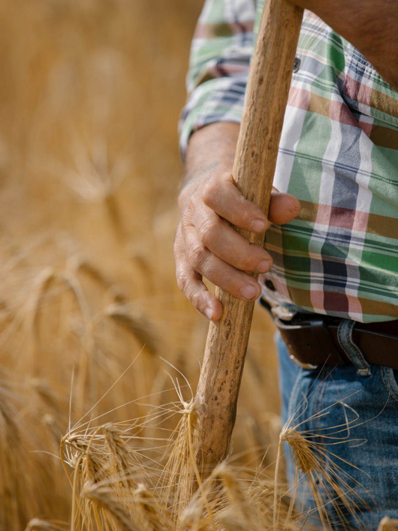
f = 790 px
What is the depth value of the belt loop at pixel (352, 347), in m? roughly 0.665m
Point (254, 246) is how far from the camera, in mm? roughly 599mm
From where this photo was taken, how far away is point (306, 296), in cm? roughly 67.7cm
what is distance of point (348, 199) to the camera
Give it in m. roughly 0.638m
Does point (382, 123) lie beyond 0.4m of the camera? yes
